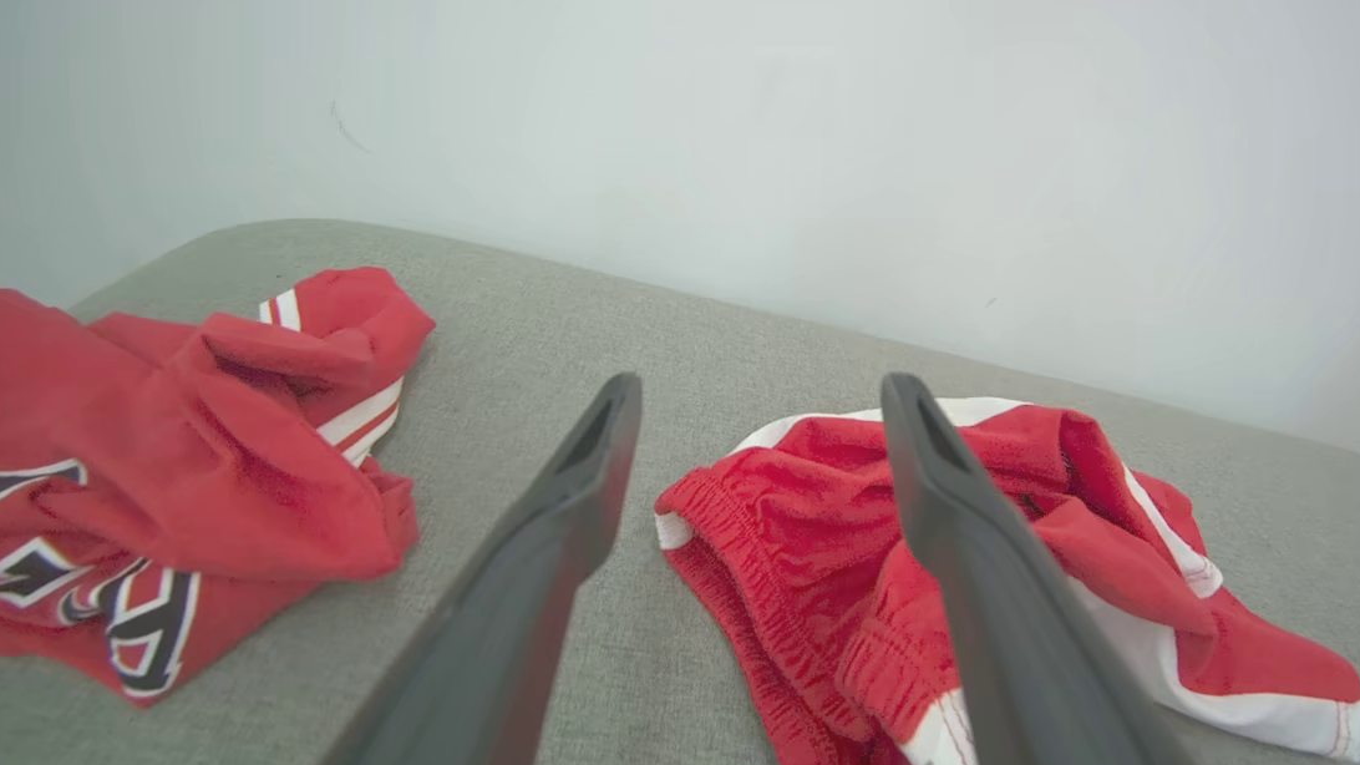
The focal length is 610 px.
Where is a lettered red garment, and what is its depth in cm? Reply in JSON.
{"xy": [182, 461], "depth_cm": 16.0}
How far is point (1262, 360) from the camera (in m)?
0.62
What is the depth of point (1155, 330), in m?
0.59
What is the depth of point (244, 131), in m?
0.45
